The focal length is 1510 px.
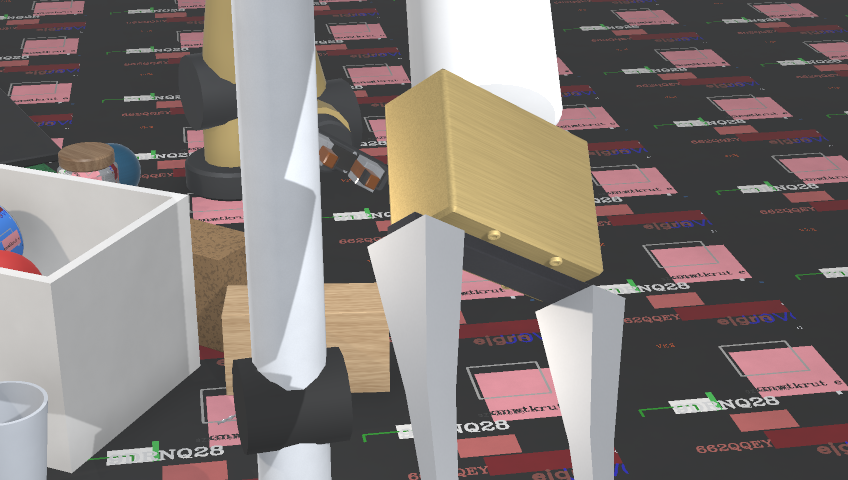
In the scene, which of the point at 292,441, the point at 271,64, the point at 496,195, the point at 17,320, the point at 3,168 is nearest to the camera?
the point at 496,195

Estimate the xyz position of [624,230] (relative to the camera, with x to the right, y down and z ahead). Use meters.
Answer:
(0.224, -0.011, 1.685)

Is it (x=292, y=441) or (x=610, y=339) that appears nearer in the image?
(x=610, y=339)

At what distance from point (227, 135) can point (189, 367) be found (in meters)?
0.451

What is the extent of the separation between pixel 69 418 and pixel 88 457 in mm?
50

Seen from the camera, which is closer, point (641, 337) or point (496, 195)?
point (496, 195)

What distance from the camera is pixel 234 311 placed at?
1317 millimetres

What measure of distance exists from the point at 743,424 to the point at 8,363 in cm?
61.5

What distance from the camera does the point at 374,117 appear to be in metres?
2.049

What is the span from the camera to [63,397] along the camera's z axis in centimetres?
119.9

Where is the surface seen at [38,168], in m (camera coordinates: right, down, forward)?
(-0.457, -0.085, 1.788)

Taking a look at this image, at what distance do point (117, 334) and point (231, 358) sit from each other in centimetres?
11.4

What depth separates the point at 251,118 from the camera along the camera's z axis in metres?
0.905

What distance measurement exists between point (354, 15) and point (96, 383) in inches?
55.08

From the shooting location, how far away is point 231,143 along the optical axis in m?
1.763

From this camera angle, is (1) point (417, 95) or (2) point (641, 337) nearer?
(1) point (417, 95)

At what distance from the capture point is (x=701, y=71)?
7.339 feet

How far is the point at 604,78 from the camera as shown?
2207 millimetres

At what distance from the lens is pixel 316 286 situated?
955mm

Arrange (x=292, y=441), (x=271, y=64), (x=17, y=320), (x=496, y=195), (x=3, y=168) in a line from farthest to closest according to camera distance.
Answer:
(x=3, y=168), (x=17, y=320), (x=292, y=441), (x=271, y=64), (x=496, y=195)

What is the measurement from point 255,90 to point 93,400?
1.454 ft

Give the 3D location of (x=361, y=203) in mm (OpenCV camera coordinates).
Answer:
(-73, -43, 1762)

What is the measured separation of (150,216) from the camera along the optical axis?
1.282 m
